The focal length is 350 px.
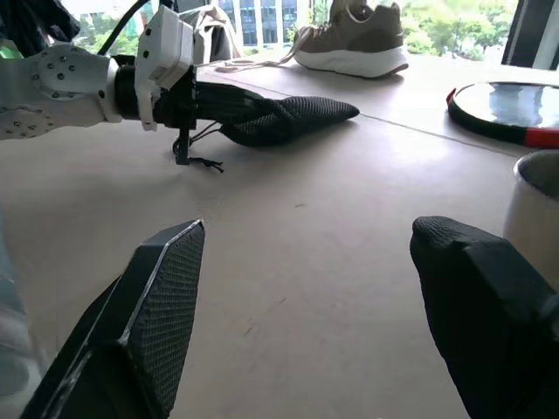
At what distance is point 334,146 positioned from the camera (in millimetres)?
364

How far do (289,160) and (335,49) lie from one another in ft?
1.154

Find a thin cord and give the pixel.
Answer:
(203, 161)

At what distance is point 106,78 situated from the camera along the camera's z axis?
299 millimetres

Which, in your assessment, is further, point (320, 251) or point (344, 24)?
point (344, 24)

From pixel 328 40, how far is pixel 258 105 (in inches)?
13.01

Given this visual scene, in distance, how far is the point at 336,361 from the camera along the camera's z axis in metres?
0.158

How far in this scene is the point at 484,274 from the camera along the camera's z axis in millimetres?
64

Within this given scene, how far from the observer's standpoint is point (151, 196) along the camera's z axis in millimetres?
295

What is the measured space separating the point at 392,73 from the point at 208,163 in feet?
1.254

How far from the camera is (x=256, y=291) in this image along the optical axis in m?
0.199

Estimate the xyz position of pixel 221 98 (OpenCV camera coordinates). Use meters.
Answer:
(-0.052, -0.107, 0.332)

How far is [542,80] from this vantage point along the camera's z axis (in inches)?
19.97

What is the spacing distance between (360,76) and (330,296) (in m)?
0.491

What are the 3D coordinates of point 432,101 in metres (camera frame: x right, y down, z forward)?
(0.213, -0.146, 0.464)

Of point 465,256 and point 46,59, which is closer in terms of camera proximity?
point 465,256

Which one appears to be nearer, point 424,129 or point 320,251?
point 320,251

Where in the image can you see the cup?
(532,204)

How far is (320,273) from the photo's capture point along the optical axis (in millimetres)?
207
